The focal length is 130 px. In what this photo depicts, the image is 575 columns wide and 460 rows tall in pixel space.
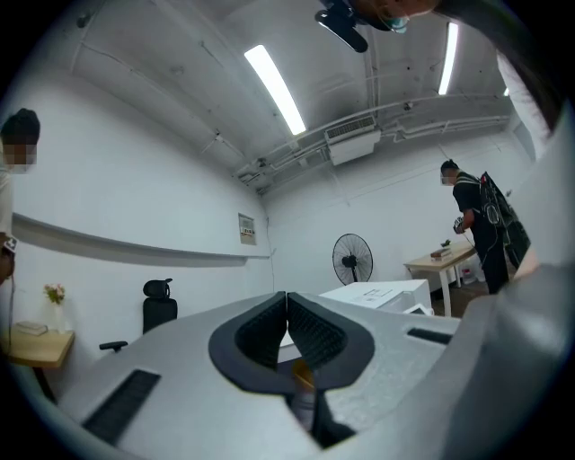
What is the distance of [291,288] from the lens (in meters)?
2.572

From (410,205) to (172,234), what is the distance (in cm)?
366.0

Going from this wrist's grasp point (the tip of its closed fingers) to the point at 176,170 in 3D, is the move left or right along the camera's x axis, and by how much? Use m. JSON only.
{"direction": "left", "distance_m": 1.403}

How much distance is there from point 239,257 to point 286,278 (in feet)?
3.482

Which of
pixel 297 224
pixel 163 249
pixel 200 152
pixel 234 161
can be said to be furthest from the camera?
pixel 297 224

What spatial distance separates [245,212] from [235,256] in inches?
36.46

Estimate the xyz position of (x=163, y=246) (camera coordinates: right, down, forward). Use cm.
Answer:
(-120.8, 18.9, 105.6)

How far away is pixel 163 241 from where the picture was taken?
1073 millimetres

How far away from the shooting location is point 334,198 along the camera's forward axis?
264.5cm

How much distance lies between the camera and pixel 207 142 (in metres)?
1.757

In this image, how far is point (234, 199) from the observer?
7.794 feet

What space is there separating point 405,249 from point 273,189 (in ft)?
10.077

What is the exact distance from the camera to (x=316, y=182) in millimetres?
2880

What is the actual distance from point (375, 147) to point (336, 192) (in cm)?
148.1

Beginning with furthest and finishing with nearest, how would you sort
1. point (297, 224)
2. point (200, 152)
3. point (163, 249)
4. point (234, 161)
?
1. point (297, 224)
2. point (234, 161)
3. point (200, 152)
4. point (163, 249)

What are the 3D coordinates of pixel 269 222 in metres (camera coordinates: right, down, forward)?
(-0.396, -0.120, 3.139)

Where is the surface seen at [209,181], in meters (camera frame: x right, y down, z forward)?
(-1.193, -0.728, 1.900)

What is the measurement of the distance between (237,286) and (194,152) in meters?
2.209

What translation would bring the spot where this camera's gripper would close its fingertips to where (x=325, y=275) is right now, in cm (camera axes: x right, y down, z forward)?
(72.8, 84.0, 227.7)

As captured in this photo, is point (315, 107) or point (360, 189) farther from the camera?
point (360, 189)

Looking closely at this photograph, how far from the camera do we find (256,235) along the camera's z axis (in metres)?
2.646

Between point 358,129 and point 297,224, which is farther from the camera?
point 297,224

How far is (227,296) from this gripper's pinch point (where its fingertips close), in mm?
2038

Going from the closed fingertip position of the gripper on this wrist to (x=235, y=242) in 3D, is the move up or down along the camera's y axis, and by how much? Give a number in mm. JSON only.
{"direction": "down", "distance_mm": 181}

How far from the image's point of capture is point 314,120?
207.9cm

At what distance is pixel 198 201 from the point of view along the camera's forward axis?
161.0cm

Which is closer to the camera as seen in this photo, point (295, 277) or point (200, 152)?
point (200, 152)
